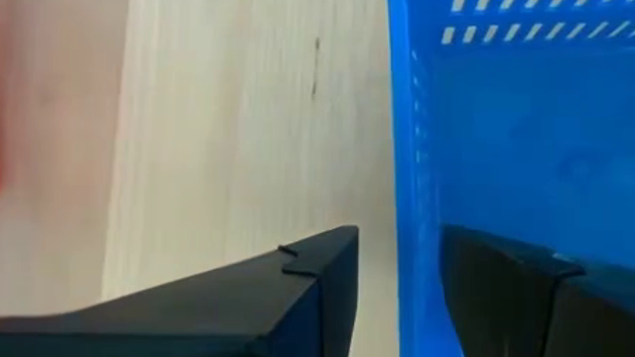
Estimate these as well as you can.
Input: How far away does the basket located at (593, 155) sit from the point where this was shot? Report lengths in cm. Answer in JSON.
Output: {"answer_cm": 17.1}
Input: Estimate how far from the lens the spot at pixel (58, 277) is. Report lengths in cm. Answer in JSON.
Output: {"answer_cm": 20.0}
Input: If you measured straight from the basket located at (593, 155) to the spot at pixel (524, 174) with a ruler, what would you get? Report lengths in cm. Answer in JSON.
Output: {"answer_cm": 2.8}
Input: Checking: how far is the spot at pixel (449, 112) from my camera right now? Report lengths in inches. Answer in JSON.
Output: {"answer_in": 7.0}
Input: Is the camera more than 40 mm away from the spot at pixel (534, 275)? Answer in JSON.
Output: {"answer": true}
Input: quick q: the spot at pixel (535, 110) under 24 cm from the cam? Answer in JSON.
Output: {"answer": true}
